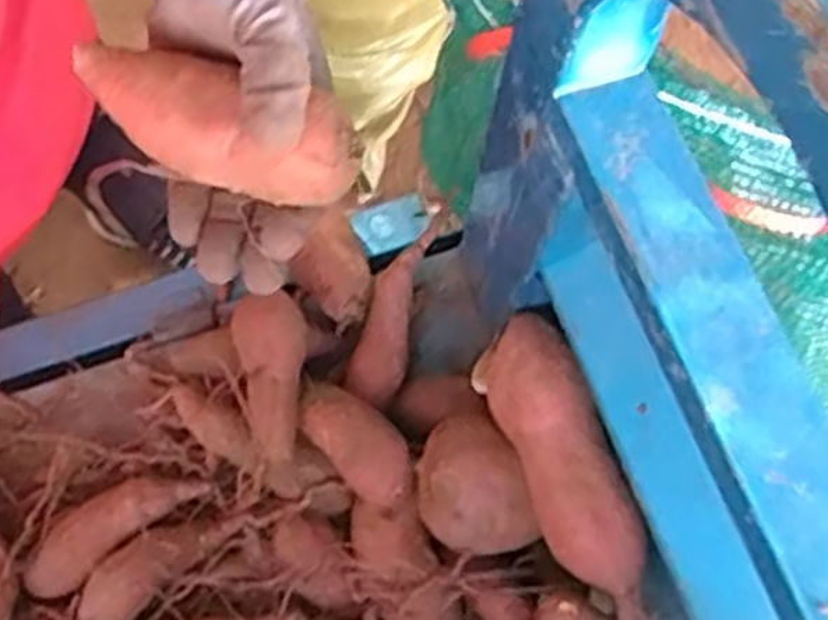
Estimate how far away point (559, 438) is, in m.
0.478
